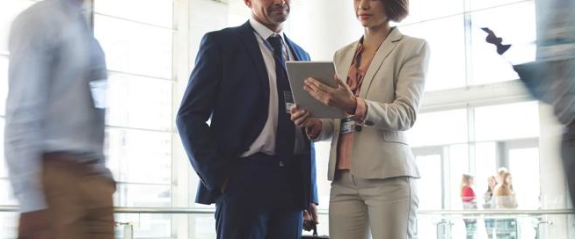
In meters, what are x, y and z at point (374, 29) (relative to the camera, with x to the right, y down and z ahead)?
(0.35, -0.36, 3.12)

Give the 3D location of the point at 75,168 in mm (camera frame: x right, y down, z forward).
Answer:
(-530, 122, 1932)

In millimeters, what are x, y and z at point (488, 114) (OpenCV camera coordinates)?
(4036, -96, 15683)

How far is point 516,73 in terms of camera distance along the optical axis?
216 centimetres

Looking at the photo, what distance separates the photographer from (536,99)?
83.7 inches

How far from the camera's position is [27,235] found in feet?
6.35

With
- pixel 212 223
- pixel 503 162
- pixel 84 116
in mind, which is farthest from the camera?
pixel 503 162

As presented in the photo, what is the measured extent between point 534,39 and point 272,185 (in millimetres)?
1264

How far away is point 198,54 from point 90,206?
1.37 meters

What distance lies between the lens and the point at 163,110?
52.7 feet

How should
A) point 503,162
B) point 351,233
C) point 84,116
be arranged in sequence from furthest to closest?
point 503,162 > point 351,233 > point 84,116

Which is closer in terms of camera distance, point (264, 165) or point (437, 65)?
point (264, 165)

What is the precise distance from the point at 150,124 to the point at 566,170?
1436cm

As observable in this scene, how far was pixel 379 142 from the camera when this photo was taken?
9.45 feet

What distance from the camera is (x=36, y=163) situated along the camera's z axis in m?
1.90

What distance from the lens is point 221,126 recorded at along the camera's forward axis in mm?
3086

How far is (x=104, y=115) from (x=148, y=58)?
13977 millimetres

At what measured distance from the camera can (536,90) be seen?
2100 mm

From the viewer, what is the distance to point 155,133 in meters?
15.9

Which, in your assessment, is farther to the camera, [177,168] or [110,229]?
[177,168]

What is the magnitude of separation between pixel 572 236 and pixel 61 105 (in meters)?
5.88

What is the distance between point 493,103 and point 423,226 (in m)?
8.85

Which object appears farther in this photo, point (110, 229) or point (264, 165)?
point (264, 165)
